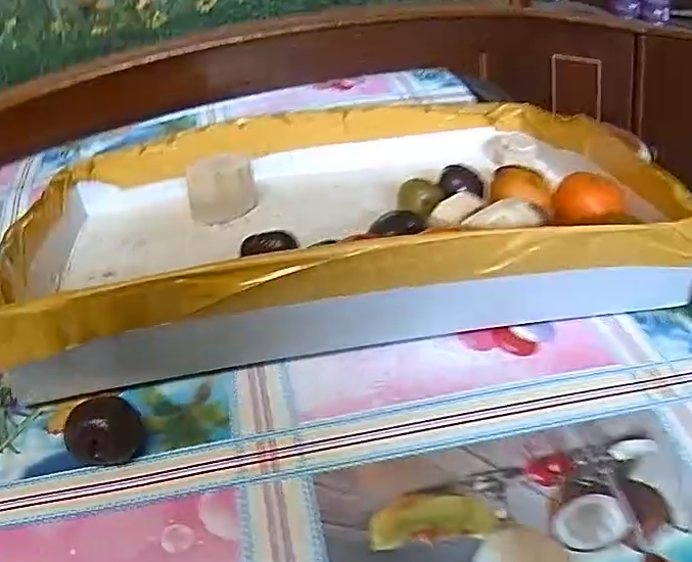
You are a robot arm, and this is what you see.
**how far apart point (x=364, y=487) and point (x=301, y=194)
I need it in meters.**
0.211 meters

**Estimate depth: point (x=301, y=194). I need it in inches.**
14.0 inches

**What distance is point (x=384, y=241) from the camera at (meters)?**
0.209 meters

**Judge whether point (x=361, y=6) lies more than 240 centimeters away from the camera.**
no

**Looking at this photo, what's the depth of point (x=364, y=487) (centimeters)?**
18.0 centimeters

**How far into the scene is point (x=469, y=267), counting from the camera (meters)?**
0.220 meters

